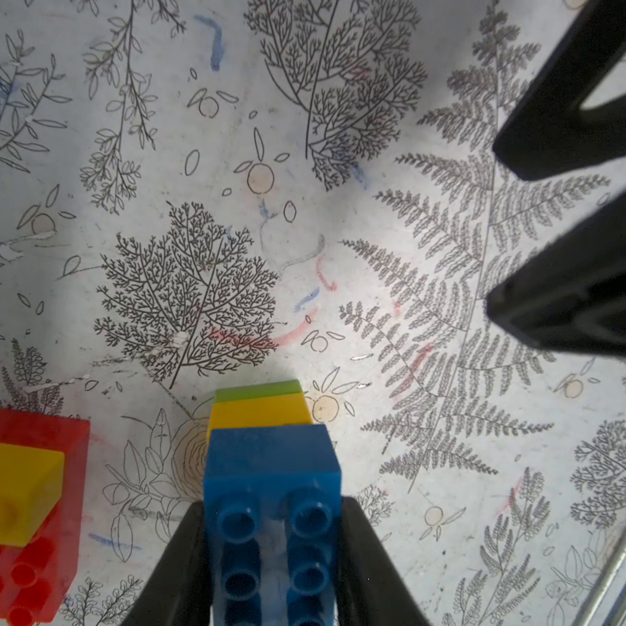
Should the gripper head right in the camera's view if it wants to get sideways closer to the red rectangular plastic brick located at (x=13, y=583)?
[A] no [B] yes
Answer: [A]
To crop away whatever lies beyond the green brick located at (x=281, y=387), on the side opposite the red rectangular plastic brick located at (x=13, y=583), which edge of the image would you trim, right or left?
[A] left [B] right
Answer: [B]
